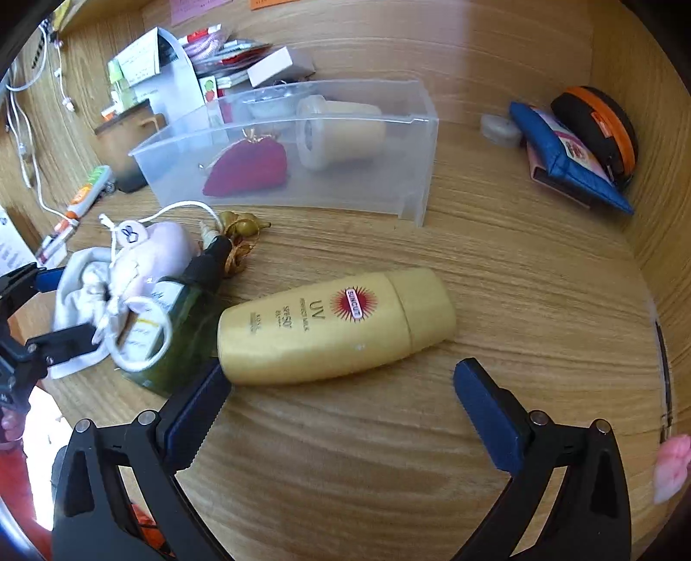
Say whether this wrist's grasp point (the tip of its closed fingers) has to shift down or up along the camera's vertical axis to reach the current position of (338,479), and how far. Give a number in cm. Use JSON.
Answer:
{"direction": "down", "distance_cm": 4.0}

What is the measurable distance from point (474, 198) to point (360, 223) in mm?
104

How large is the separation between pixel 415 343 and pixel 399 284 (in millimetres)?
26

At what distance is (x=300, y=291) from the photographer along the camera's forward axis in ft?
0.380

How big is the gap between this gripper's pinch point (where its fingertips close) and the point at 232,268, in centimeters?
8.7

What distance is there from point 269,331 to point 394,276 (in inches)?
2.29

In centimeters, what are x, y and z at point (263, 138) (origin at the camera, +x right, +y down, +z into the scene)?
(-5.0, -9.7, 14.7)

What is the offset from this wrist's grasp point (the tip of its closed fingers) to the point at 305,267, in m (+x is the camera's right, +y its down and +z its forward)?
(-0.023, -0.050, 0.029)

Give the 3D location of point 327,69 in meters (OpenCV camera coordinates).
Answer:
(-0.021, -0.332, 0.302)

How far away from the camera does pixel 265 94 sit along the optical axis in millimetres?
244

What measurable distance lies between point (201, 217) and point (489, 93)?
1.318 ft

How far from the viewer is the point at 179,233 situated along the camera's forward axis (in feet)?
0.422

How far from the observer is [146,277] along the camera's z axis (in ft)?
0.370

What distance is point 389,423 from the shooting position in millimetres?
102

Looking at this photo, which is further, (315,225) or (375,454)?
(315,225)

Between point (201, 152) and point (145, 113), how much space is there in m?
0.193

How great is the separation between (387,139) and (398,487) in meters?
0.172

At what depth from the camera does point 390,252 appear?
16.2 centimetres

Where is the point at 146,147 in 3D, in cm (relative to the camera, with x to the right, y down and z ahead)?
(-16.6, -12.2, 15.8)

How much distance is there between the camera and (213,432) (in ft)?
0.331

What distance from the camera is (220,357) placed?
0.326 ft

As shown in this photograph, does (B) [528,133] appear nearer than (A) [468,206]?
No

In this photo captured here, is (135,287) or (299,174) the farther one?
(299,174)

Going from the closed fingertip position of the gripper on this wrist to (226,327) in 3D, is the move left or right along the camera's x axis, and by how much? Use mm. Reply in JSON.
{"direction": "left", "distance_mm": 49}

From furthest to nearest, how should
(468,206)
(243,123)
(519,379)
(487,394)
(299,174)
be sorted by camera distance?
(468,206) → (299,174) → (243,123) → (519,379) → (487,394)

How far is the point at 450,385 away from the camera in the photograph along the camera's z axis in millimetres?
110

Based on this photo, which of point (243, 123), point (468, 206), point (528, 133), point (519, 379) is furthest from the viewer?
point (528, 133)
